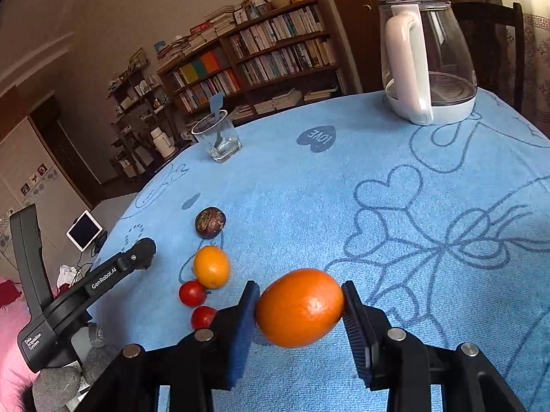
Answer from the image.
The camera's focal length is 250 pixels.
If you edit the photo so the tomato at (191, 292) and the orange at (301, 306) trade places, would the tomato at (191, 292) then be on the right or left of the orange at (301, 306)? Right
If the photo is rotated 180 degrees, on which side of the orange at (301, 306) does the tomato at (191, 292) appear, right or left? Right
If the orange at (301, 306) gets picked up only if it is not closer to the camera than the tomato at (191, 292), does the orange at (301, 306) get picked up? No
